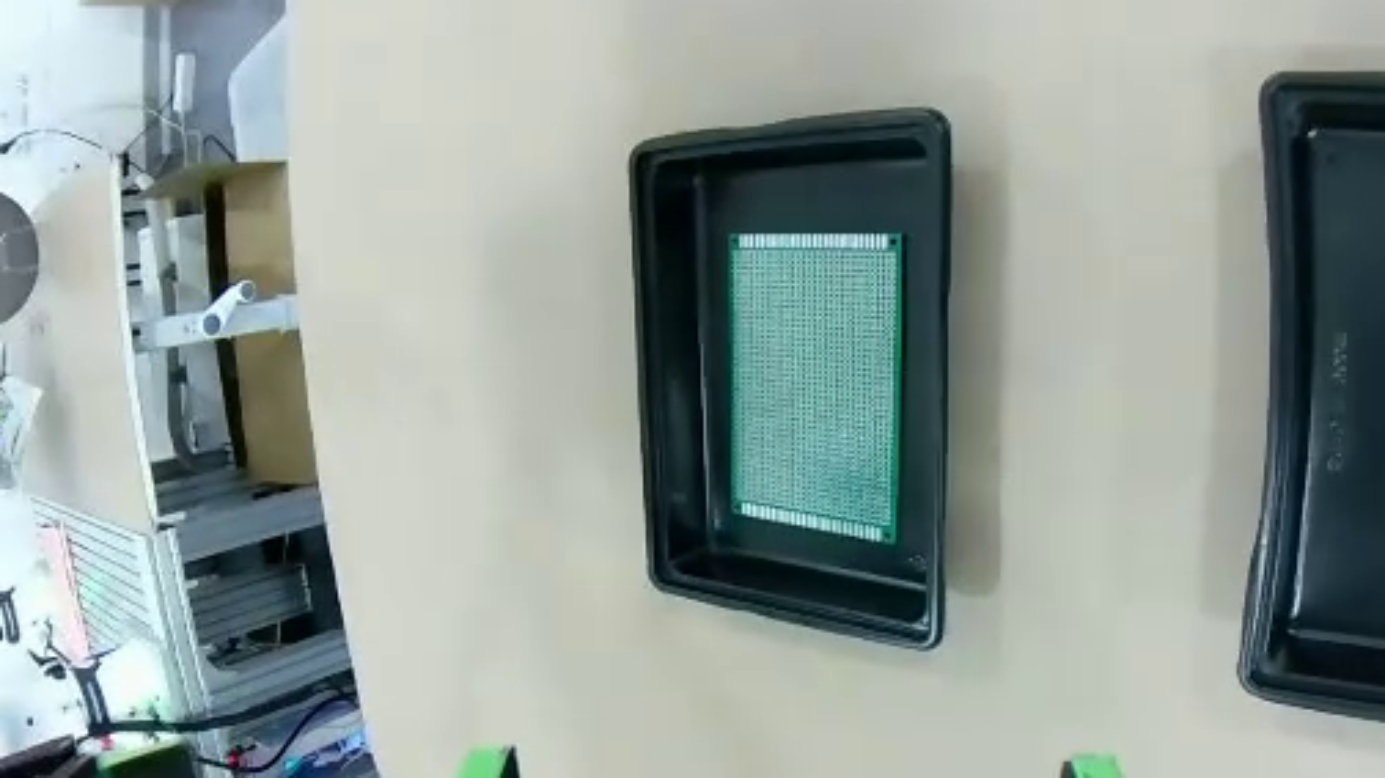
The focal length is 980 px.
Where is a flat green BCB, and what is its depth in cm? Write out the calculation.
Location: (820, 386)
Edge pixels: (816, 235), (816, 529)
Span in pixels = 529 - 235 = 294 px
True span ≈ 11.9 cm
Distance = focal length · true span / span in pixels = 980 · 11.9 / 294 = 39.7 cm
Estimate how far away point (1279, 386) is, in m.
0.259
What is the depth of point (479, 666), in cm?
57.1
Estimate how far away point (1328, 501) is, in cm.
28.3
